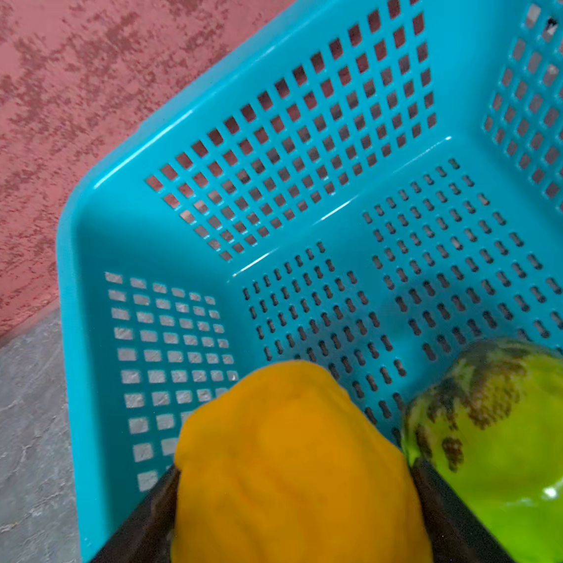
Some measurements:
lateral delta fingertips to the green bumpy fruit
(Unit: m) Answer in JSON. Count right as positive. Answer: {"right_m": 0.074}
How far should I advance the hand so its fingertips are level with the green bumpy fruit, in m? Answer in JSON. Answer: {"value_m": 0.009}
